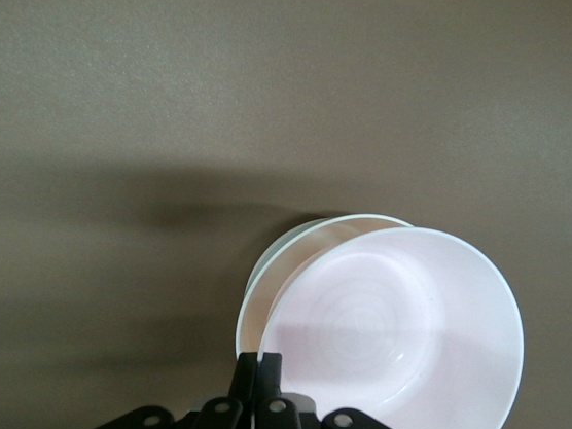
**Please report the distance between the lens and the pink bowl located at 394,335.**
roughly 206 mm

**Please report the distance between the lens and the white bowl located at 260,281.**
roughly 210 mm

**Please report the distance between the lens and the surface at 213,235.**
roughly 215 mm

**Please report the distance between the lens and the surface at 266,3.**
roughly 196 mm

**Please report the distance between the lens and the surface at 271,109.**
roughly 208 mm

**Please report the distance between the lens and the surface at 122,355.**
roughly 214 mm

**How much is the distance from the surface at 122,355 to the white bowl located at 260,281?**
roughly 87 mm

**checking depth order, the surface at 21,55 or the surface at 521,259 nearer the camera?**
the surface at 21,55

